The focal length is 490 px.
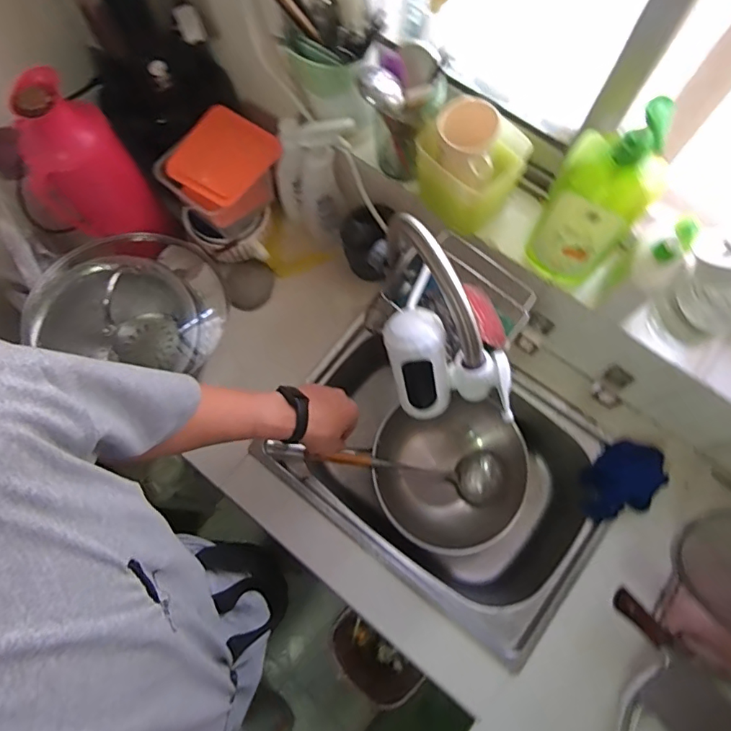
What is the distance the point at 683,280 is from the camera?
24.17 inches

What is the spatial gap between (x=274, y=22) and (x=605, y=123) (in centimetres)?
44.6

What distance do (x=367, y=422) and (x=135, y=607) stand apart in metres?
0.754

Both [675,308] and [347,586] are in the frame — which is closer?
[675,308]

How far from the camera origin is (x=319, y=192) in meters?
0.860

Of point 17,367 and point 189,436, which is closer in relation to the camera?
point 17,367

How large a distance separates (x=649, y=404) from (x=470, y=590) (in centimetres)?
46.7

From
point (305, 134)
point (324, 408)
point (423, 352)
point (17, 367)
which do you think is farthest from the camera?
point (305, 134)

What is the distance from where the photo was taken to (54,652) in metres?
0.233

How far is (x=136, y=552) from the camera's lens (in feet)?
1.053

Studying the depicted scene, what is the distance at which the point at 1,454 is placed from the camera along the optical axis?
0.217 m

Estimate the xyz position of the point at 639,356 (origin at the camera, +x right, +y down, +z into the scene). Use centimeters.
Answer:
(41.0, -1.4, 73.9)

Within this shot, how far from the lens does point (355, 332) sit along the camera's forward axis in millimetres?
899

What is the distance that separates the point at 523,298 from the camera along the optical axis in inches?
27.34

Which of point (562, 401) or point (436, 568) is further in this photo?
point (436, 568)

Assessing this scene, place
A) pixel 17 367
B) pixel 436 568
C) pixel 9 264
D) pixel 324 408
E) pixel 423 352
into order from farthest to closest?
pixel 436 568, pixel 9 264, pixel 324 408, pixel 423 352, pixel 17 367

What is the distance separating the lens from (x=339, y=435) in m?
0.641

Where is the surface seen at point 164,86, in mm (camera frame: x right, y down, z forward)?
(-317, -438, 775)

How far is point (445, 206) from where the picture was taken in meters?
0.703

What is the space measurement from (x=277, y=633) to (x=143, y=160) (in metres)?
1.368

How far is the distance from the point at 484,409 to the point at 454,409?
62mm

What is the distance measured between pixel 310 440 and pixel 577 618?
512 millimetres

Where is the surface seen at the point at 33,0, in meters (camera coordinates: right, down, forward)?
(-0.488, -0.536, 0.724)
